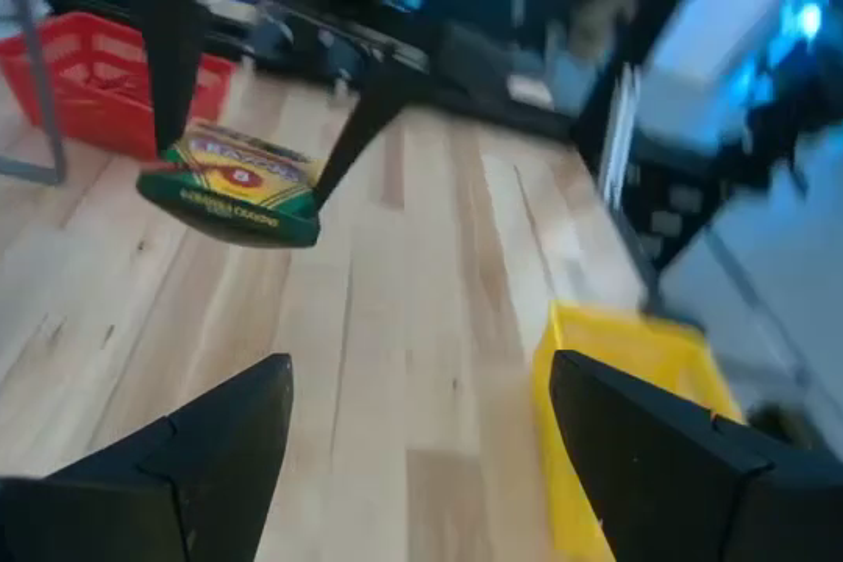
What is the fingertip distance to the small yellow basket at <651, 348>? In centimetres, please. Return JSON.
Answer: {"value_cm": 29.0}
